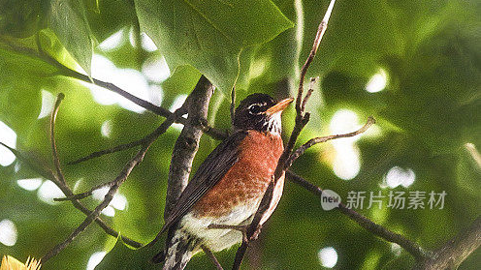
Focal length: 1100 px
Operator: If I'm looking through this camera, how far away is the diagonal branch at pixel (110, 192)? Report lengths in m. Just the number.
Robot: 0.955
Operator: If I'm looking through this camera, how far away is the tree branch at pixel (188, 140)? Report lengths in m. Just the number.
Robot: 0.952
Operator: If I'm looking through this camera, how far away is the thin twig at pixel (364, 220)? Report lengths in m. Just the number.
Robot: 0.971
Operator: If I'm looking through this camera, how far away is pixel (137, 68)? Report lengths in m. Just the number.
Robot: 0.939
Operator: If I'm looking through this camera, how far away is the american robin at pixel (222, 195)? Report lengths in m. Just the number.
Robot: 0.942
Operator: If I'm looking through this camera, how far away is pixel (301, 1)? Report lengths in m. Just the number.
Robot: 0.934
